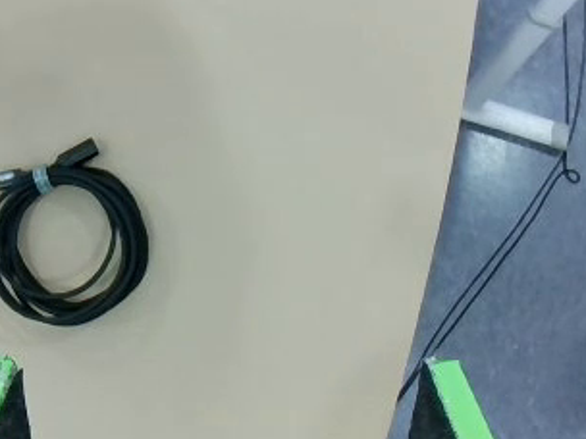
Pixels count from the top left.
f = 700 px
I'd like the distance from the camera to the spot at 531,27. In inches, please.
43.7 inches
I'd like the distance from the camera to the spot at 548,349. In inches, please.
57.4 inches
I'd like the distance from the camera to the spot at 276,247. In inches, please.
20.9 inches
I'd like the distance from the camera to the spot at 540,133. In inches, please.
60.3 inches
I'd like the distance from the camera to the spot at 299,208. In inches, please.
21.2 inches
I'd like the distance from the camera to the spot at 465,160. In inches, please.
59.9 inches
